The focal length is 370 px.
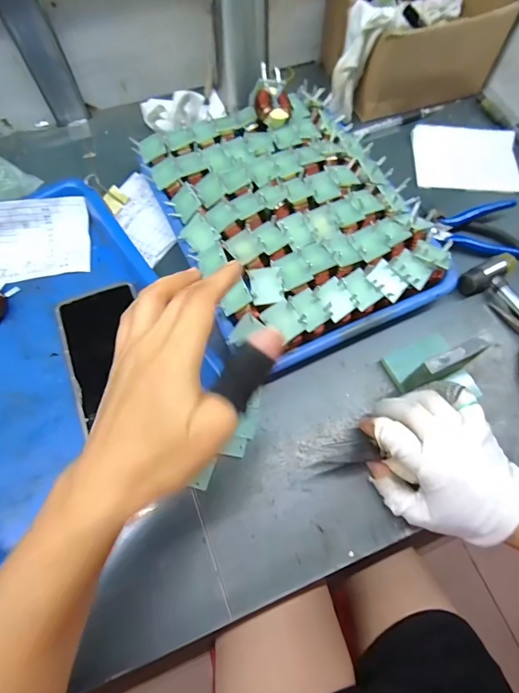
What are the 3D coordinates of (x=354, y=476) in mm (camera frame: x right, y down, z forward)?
(83, 113, 315)

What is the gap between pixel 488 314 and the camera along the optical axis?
1.276 feet

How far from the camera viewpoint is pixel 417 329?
1.230ft

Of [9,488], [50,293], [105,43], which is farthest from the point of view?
[105,43]

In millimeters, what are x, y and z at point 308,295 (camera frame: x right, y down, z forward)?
(46, -46, 343)

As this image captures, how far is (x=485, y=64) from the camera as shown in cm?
50.8

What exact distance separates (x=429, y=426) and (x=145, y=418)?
0.21 metres

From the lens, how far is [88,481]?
180 millimetres

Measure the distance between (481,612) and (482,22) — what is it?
47.54 inches

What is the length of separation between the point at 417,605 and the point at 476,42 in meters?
0.73

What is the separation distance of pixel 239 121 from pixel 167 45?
162mm

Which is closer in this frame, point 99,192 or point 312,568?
point 312,568

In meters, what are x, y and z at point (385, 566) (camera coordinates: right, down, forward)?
(0.178, 0.310, 0.503)

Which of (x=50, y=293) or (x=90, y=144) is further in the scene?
(x=90, y=144)

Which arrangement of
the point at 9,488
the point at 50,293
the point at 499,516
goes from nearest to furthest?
the point at 499,516 → the point at 9,488 → the point at 50,293

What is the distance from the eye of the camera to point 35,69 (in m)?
0.45

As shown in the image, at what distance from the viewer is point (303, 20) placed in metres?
0.53

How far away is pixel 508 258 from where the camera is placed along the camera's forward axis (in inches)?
15.25

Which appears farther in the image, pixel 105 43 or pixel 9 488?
pixel 105 43

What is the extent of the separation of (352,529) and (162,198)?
1.266ft

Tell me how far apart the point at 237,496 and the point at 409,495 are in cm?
14.0

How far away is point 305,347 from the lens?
1.131 ft

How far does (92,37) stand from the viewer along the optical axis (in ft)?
1.51
